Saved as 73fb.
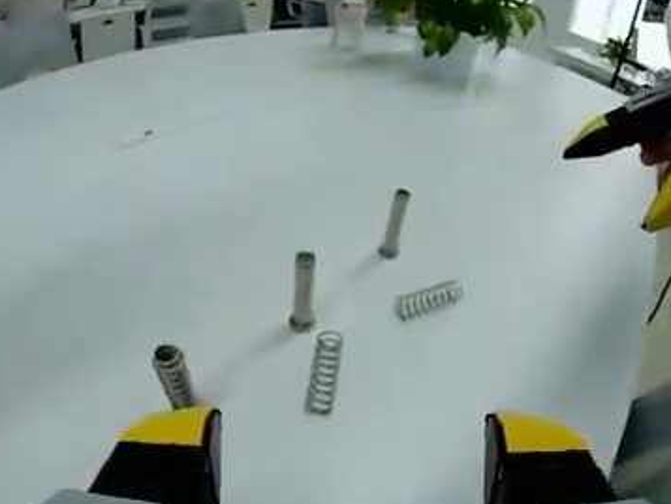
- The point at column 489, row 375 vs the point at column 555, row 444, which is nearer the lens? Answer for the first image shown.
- I'd say the point at column 555, row 444.
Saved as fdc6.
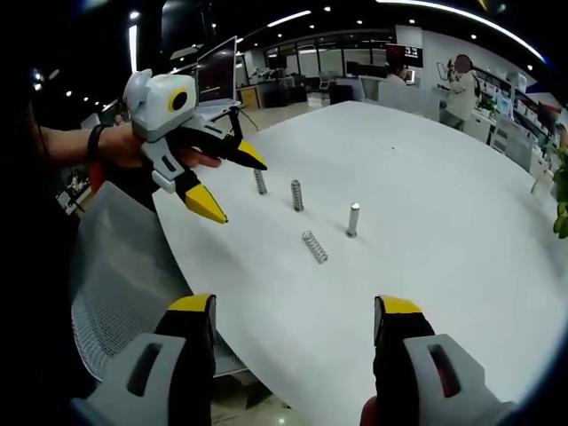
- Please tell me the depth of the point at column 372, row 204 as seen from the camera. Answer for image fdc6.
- Close to 12.4 in.
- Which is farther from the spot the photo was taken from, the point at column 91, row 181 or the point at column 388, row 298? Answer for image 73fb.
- The more distant is the point at column 91, row 181.
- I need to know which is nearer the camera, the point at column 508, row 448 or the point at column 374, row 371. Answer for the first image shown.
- The point at column 508, row 448 is nearer the lens.
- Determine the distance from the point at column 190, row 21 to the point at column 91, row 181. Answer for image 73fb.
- Just about 96.1 in.
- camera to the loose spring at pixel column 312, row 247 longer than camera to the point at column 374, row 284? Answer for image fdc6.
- yep
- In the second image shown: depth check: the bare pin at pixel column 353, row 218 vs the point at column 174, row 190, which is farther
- That would be the bare pin at pixel column 353, row 218.
